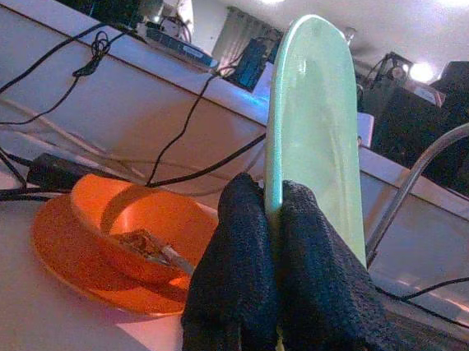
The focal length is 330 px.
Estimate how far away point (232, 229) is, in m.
0.071
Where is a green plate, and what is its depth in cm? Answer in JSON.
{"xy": [311, 131], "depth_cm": 18.7}
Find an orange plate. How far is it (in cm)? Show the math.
Location: (135, 295)
Edges: (35, 218), (175, 313)
Size in pixels = sqrt((175 - 35)^2 + (313 - 218)^2) = 169 px
Real size ≈ 16.9 cm
Depth = focal length * real size / size in pixels = 330 * 16.9 / 169 = 33.0 cm
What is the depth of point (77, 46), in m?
0.464
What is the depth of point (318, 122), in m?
0.192
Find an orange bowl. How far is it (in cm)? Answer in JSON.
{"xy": [109, 205], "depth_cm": 38.3}
